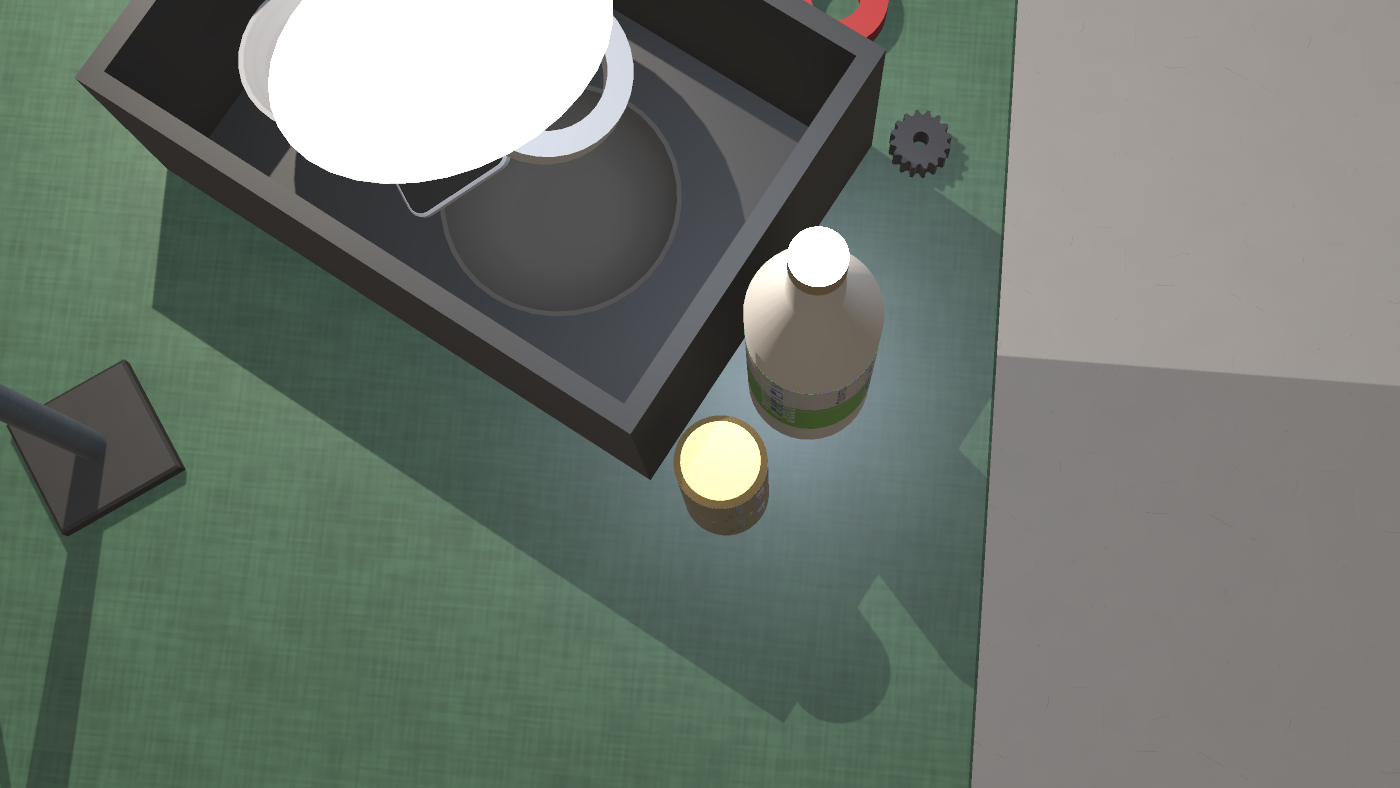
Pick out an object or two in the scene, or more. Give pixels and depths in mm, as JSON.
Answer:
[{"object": "bowl", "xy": [572, 220], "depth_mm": 1239}, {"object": "bottle", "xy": [812, 335], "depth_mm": 996}]

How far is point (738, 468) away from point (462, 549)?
0.731 feet

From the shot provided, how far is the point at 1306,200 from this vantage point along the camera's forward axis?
7.086 feet

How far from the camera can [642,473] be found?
1203 millimetres

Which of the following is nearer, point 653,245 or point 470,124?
point 470,124

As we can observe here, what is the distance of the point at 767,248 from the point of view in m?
1.105

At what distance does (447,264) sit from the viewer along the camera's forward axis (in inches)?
48.85

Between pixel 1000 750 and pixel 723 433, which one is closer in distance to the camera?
pixel 723 433

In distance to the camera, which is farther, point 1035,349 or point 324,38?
point 1035,349

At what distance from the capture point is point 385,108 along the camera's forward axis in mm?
1121

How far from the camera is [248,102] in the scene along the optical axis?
1.267 metres

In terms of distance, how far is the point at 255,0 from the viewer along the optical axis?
1.213 meters

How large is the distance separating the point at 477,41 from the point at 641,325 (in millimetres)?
210

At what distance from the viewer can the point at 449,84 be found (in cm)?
112.0

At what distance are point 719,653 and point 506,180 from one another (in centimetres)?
33.2

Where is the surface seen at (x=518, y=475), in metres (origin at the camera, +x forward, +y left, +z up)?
(1.216, 0.114, -0.051)

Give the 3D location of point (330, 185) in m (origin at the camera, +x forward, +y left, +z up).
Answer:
(1.254, 0.240, 0.135)

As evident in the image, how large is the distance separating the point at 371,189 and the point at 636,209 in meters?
0.174
